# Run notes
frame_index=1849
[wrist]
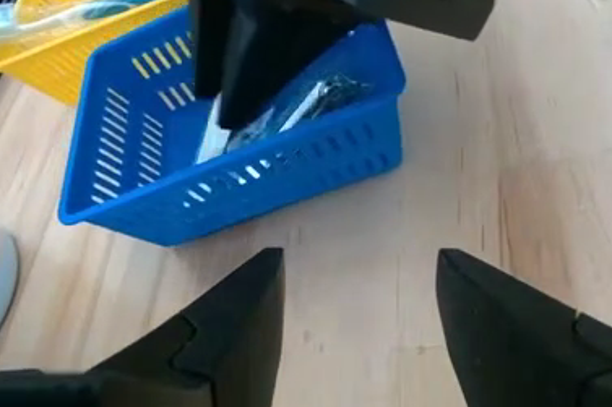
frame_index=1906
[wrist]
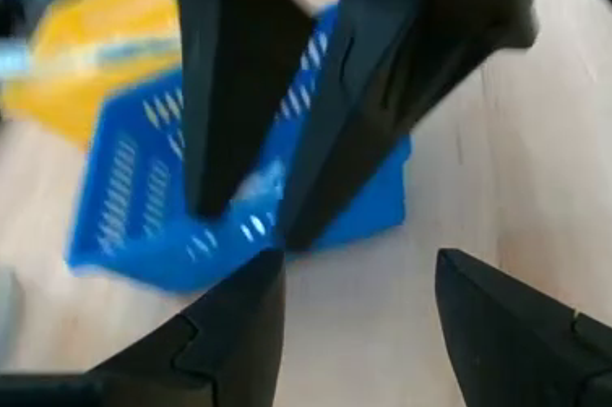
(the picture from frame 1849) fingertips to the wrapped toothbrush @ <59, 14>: Left: 6.9 inches; up: 1.8 inches; forward: 10.0 inches
